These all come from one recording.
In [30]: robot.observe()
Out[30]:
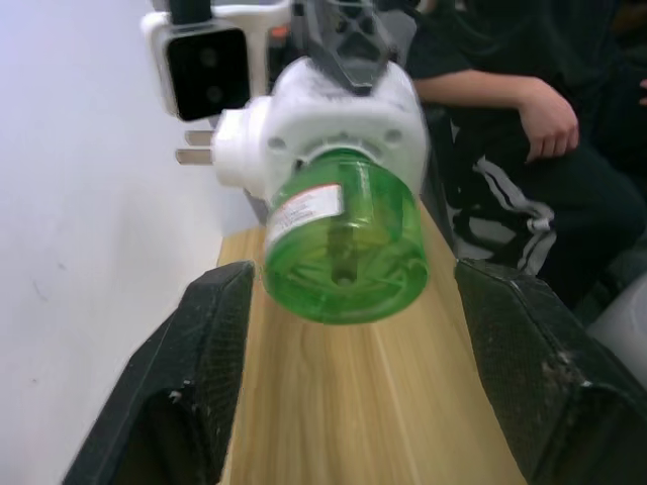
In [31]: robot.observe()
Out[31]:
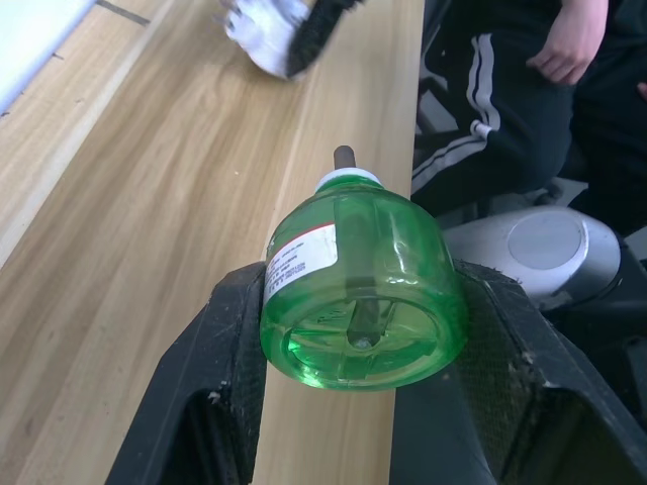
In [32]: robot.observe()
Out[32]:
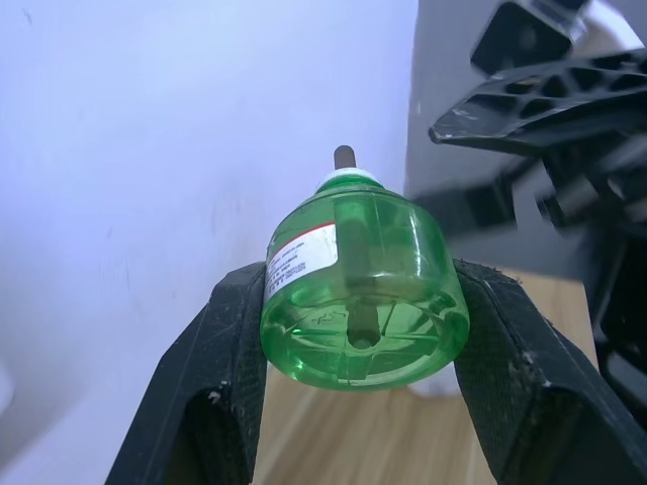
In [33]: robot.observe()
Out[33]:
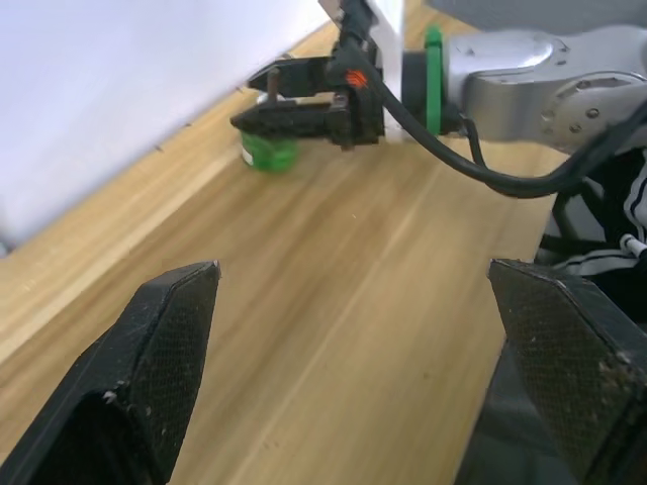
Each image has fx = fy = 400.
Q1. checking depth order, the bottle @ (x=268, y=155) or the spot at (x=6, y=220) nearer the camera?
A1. the spot at (x=6, y=220)

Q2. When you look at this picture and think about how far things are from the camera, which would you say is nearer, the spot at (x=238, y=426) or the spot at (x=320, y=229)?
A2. the spot at (x=238, y=426)

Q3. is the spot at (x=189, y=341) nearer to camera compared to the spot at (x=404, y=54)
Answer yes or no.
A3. yes

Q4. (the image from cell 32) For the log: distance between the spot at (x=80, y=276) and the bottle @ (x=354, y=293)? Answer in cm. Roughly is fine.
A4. 18 centimetres

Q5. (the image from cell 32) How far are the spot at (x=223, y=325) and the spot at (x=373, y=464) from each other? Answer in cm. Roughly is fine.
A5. 29 centimetres

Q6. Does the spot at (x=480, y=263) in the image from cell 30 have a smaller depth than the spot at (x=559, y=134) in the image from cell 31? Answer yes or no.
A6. yes

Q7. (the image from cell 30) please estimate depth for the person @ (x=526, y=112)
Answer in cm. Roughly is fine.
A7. 77 centimetres

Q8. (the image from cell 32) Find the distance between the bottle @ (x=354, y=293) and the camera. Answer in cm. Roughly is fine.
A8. 7 centimetres

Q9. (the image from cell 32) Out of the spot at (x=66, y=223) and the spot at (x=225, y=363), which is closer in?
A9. the spot at (x=225, y=363)

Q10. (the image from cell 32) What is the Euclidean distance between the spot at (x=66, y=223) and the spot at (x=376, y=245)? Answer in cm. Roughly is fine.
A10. 17 centimetres

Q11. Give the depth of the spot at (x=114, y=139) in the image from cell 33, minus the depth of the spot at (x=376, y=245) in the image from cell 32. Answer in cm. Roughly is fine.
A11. 20 centimetres

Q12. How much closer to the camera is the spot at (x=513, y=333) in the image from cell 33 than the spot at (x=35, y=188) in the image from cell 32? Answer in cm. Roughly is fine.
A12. 8 centimetres

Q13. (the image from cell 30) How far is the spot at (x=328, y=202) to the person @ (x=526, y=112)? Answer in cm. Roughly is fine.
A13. 82 centimetres

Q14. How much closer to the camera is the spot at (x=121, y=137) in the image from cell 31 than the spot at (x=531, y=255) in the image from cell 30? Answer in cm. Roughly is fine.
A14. 57 centimetres

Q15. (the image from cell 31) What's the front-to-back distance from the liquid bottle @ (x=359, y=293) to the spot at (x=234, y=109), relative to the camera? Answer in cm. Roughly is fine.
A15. 25 centimetres

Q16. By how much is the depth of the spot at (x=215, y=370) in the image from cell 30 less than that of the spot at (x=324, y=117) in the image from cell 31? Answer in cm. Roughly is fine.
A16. 28 centimetres

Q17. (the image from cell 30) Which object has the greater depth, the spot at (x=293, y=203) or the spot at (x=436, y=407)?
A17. the spot at (x=436, y=407)

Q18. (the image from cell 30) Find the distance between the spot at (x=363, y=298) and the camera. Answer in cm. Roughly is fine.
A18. 12 centimetres

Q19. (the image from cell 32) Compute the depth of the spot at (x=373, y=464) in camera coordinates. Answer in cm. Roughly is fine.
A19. 31 centimetres

